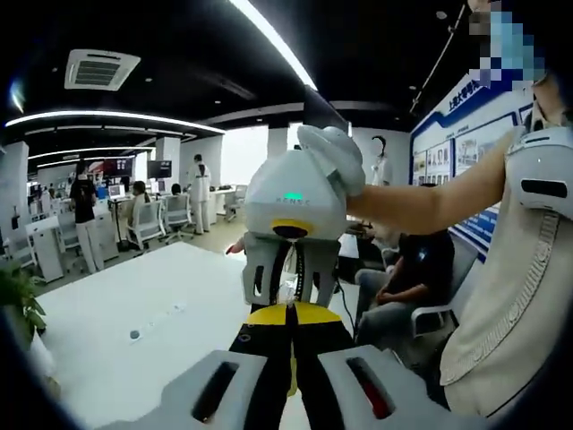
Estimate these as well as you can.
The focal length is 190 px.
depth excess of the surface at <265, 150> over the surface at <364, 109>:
2.12 m.
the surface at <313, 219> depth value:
0.12 m.
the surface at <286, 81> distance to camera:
2.87 m.
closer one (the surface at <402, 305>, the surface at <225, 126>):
The surface at <402, 305>.
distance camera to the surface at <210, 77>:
2.42 m.
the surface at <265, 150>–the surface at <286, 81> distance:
2.64 m.
